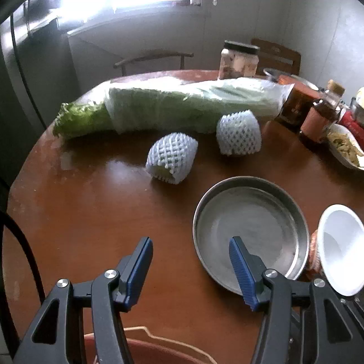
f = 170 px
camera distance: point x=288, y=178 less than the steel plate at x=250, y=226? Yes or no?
no
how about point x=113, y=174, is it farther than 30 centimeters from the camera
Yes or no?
no
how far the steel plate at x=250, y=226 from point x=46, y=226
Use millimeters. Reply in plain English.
From the steel plate at x=250, y=226 to point x=46, y=226 it is 269 millimeters.
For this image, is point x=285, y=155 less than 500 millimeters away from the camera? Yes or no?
yes
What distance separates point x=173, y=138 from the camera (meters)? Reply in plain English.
Measured from the camera, point x=173, y=138 is 0.199 meters away.
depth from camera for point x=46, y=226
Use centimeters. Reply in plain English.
In camera coordinates, point x=46, y=226 has a depth of 17.8 centimeters.
